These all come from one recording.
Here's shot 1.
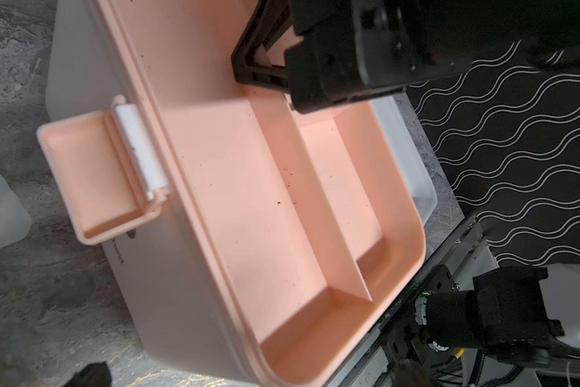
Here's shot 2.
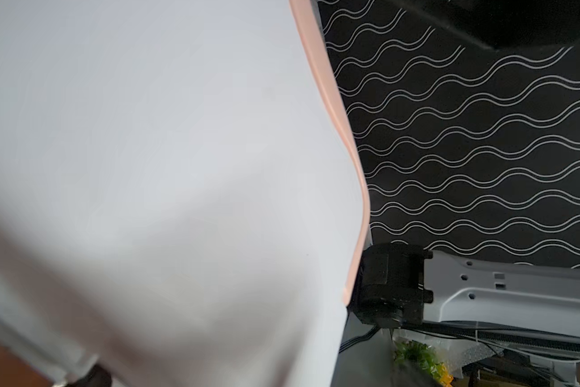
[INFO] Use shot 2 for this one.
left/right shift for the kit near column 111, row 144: 0.028m to the left.
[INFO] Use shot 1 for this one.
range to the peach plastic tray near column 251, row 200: 0.174m.
